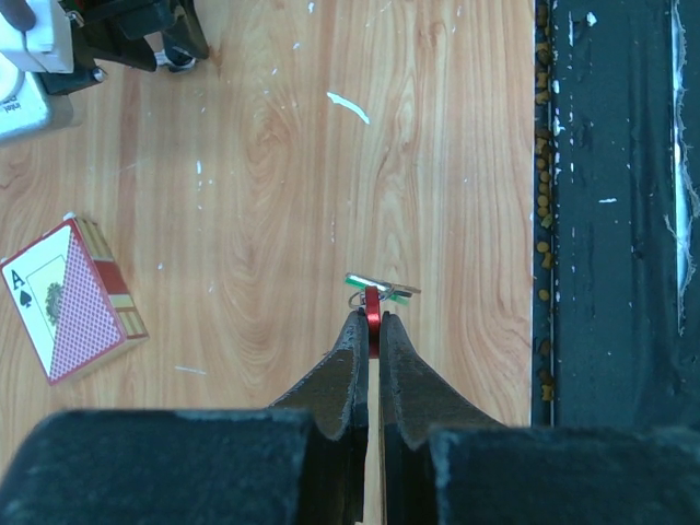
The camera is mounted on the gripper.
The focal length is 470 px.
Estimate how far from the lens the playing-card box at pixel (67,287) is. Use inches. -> 11.8 in
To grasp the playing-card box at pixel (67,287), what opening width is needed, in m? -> 0.069 m
